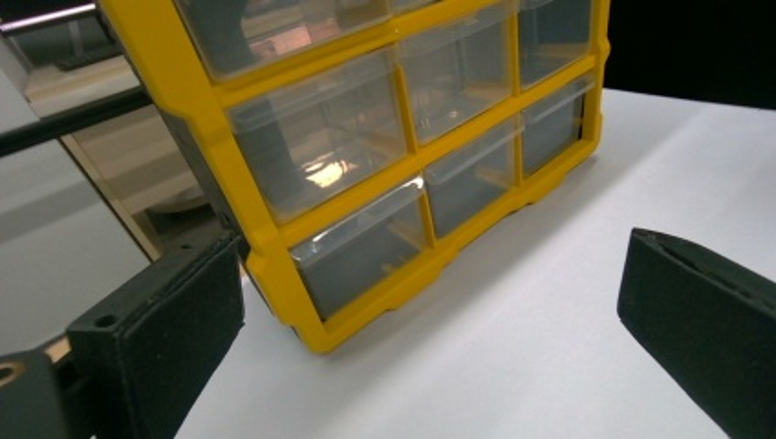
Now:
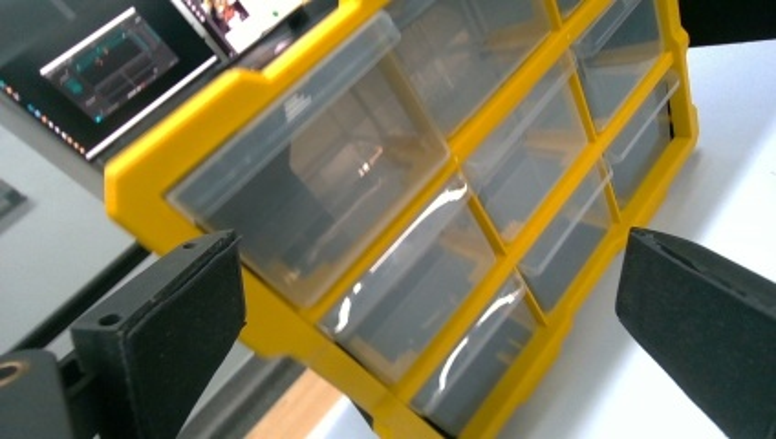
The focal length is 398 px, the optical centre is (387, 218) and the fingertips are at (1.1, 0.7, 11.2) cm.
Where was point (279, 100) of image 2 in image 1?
out of view
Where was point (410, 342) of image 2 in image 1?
[305, 192]
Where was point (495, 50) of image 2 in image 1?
out of view
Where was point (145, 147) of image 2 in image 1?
out of view
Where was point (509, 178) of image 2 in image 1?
[436, 80]
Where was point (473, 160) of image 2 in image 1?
[410, 41]
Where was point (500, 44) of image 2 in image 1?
out of view
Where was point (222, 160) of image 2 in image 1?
out of view
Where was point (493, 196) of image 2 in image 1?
[418, 91]
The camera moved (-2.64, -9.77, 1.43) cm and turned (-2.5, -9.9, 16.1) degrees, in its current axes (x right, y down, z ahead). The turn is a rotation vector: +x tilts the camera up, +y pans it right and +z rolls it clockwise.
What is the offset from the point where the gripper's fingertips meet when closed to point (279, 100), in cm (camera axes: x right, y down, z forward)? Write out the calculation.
Match in image 1: out of view, so can't triangulate
Estimated depth ≈ 15.8 cm
Right of the camera = (x - centre x) · depth / focal length = (279 - 387) · 15.8 / 398 = -4.3 cm
Down from the camera = (y - centre y) · depth / focal length = (100 - 218) · 15.8 / 398 = -4.7 cm
From the fingertips = (right, down, depth) - fingertips = (-4.3, -4.7, 15.8) - (1.1, 0.7, 11.2) = (-5.4, -5.4, 4.6) cm
Between the fingers? no
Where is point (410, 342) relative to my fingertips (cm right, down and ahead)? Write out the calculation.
Match in image 1: (305, 192)
Lens distortion: small
Without the rotation = (305, 192) rotated by (2.5, 9.9, -16.1) degrees = (368, 189)
Parallax in y = 189 - 342 = -153 px
Pixels from centre = 189 - 218 = -29 px
Depth = (focal length · move down - pixels from centre · move ahead) / parallax = (398 · (-9.77) - (-29) · 1.43) / (-153) = (-3888.46 - (-41.47)) / (-153) = -3846.99 / (-153) = 25.1 cm
Right of the camera = (x - centre x) · depth / focal length = (410 - 387) · 25.1 / 398 = 1.5 cm
Down from the camera = (y - centre y) · depth / focal length = (342 - 218) · 25.1 / 398 = 7.8 cm
From the fingertips = (right, down, depth) - fingertips = (1.5, 7.8, 25.1) - (1.1, 0.7, 11.2) = (0.4, 7.1, 13.9) cm
Between the fingers? no
